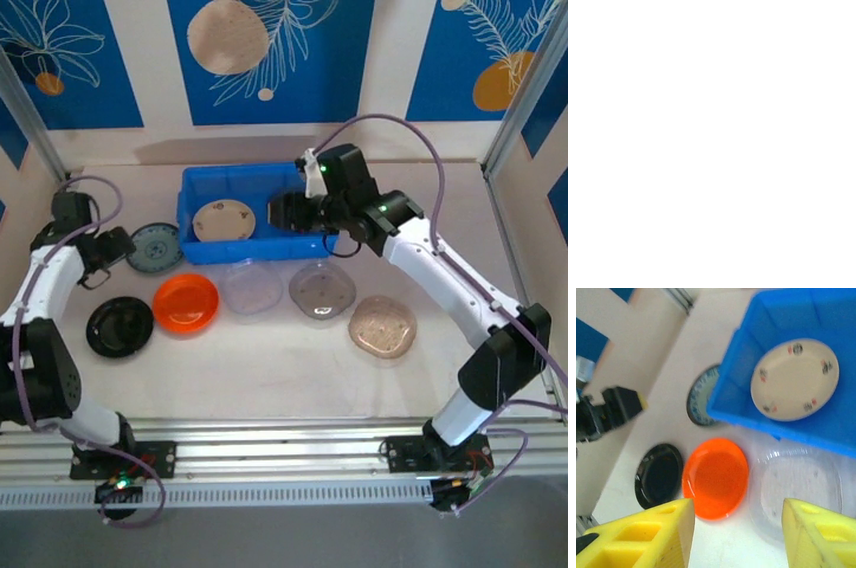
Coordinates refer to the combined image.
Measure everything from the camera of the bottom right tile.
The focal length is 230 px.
**Question:** The cream floral plate @ (795,378) is on the left or the right of the end effector?
**Answer:** right

**Question:** Range to the cream floral plate @ (795,378), in cm? Roughly is fine.
**Answer:** about 40 centimeters

